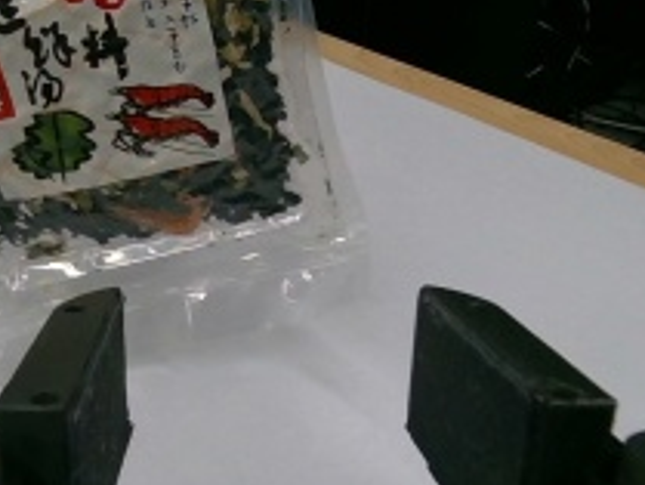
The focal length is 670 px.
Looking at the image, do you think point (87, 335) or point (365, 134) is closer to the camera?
point (87, 335)

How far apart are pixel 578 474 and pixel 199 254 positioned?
270mm

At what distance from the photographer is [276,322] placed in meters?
0.330

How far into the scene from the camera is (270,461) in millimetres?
266

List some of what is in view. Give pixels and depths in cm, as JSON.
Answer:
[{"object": "bag", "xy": [100, 78], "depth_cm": 26.7}]

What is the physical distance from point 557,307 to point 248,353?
15.2 cm

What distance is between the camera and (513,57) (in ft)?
5.404

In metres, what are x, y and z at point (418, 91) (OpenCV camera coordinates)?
(0.072, -0.118, 0.558)

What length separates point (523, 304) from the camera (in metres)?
0.346

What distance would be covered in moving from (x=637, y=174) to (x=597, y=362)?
0.187m

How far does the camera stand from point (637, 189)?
0.426 meters

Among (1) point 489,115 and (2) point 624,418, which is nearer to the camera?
(2) point 624,418

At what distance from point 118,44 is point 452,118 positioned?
285 millimetres

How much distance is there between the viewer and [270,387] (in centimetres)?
29.6

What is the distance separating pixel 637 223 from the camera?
40.0cm

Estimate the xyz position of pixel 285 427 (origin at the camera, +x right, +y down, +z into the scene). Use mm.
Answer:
(-16, 78, 280)

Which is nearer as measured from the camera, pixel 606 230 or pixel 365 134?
pixel 606 230

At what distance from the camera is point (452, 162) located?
44.9 centimetres
